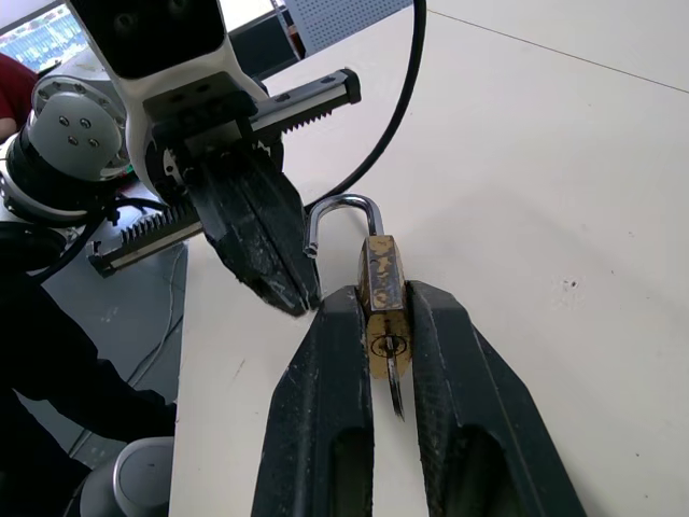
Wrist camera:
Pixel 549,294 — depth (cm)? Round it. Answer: 21 cm.
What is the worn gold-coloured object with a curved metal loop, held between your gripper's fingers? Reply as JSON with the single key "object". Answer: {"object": "padlock"}
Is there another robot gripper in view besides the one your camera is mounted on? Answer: Yes, at the upper left.
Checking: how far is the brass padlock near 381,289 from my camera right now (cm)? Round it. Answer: 9 cm.
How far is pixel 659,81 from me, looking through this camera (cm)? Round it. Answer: 29 cm.
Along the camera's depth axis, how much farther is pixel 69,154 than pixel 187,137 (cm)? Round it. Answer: 9 cm.
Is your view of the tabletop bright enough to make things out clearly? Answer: Yes, the tabletop is brightly lit and things on it are easy to make out.
